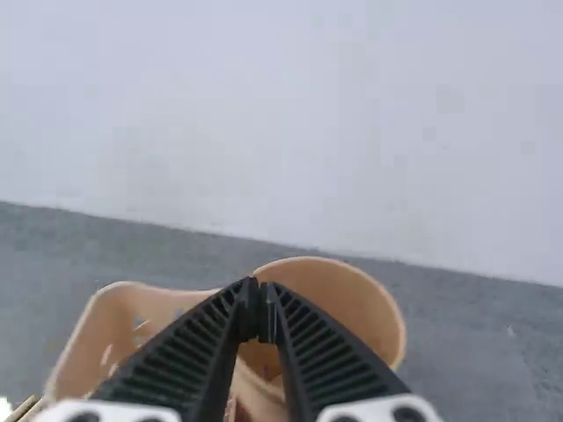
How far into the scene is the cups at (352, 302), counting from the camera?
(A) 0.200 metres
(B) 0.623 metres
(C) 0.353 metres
A
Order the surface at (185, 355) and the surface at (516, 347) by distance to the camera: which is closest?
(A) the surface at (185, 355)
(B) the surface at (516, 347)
A
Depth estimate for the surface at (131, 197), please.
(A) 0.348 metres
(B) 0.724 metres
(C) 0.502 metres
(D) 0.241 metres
C
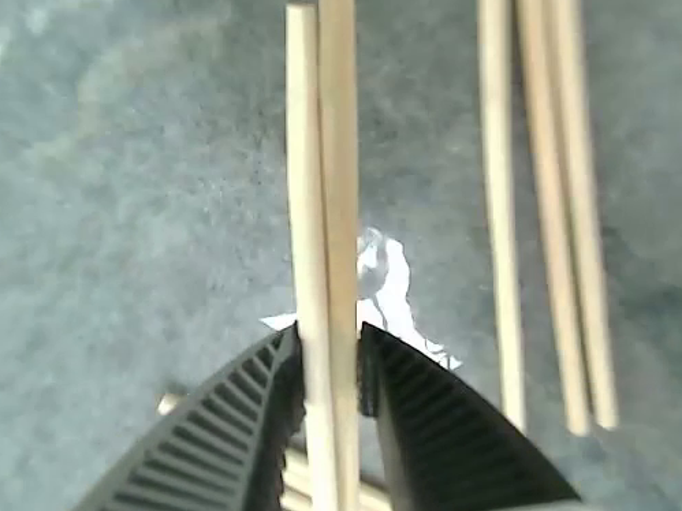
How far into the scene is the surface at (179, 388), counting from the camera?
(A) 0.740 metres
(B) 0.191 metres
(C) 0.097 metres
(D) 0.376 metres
B
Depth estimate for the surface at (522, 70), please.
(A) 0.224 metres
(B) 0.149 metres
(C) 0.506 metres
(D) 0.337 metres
B
